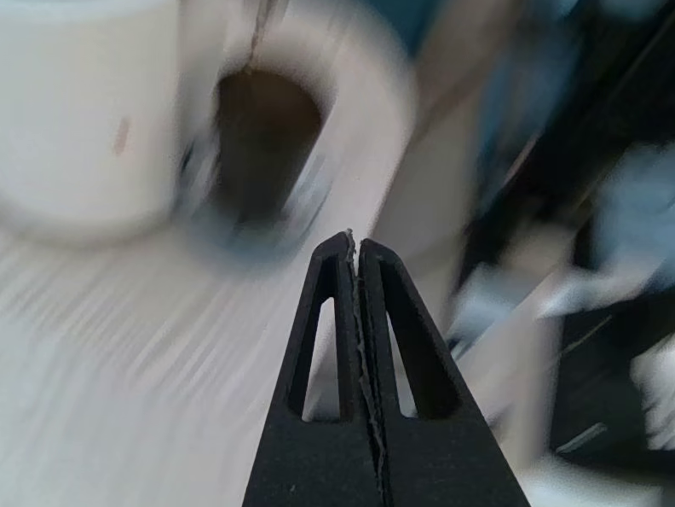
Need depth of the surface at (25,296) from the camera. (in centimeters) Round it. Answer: 43 centimeters from the camera.
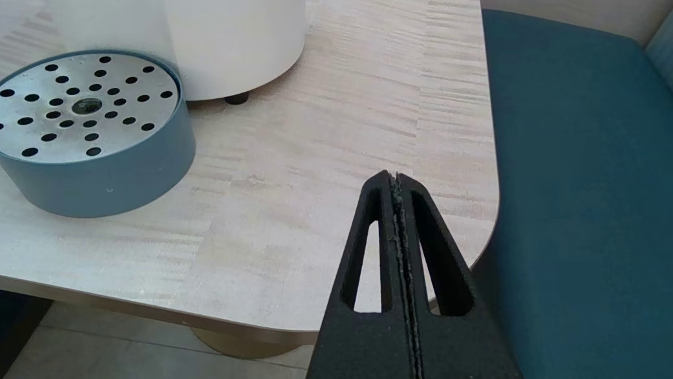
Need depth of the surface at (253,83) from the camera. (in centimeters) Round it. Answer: 35 centimeters from the camera.
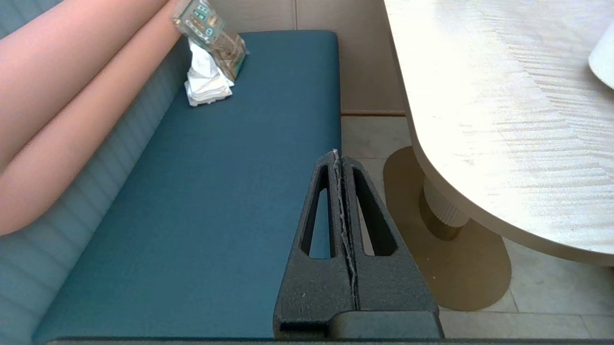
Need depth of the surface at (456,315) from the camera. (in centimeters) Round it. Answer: 91 centimeters from the camera.
